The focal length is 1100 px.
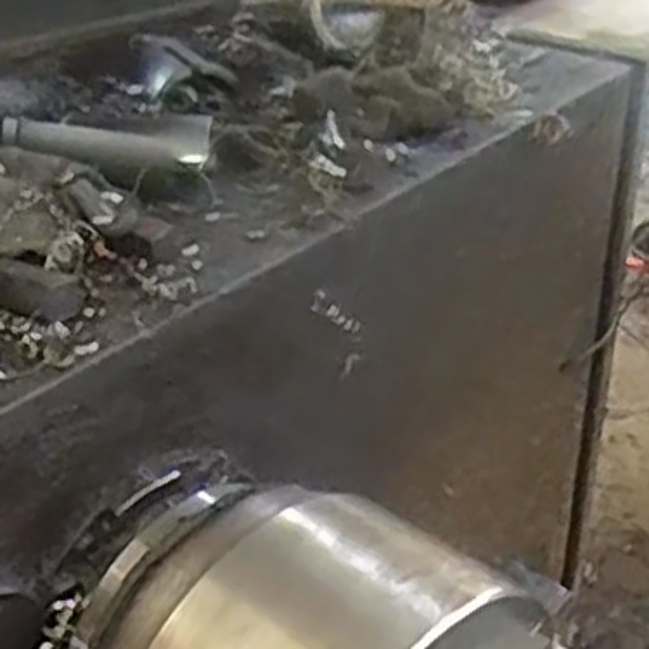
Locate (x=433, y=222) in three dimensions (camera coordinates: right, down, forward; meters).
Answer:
(0.064, -0.060, 0.662)

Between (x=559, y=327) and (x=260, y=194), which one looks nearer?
(x=260, y=194)

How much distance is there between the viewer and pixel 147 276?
55.2 cm

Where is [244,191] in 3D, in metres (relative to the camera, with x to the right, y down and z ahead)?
(-0.046, -0.076, 0.633)

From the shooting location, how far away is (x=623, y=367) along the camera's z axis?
2.477 m

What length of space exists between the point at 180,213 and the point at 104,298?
8.9 centimetres

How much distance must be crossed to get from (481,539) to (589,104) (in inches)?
13.41

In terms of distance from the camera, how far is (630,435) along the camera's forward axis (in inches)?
89.79

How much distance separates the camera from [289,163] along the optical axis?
64.9cm

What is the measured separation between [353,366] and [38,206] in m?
0.204

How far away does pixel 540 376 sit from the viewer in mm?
843

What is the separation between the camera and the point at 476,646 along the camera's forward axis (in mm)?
464

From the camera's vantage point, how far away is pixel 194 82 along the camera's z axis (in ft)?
2.324

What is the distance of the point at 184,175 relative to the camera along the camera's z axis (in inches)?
24.35

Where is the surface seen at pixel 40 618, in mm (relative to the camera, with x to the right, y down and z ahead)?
(-134, 139, 503)

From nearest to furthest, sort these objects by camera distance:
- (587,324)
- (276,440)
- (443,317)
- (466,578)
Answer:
(466,578) → (276,440) → (443,317) → (587,324)

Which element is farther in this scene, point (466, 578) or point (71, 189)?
point (71, 189)

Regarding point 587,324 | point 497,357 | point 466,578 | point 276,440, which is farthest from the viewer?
point 587,324

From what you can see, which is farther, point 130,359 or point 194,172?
point 194,172

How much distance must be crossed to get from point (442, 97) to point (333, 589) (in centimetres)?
38.3

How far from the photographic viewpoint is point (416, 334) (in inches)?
26.96

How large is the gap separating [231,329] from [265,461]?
0.300 ft

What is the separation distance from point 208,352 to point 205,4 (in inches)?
7.72
